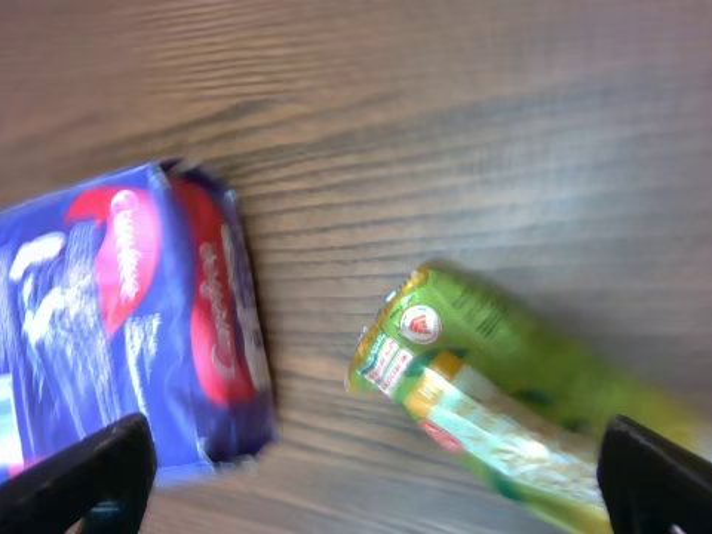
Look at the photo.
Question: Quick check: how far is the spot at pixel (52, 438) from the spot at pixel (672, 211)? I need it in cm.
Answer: Looks like 26 centimeters.

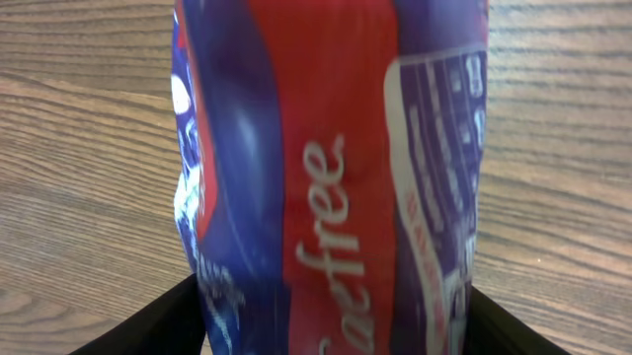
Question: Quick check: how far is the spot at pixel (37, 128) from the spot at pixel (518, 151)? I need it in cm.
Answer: Looks like 28 centimeters.

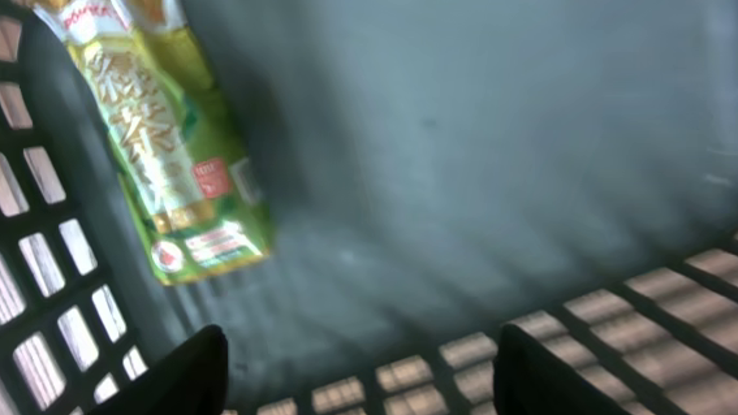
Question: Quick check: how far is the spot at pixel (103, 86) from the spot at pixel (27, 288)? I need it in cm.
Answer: Looks like 8 centimeters.

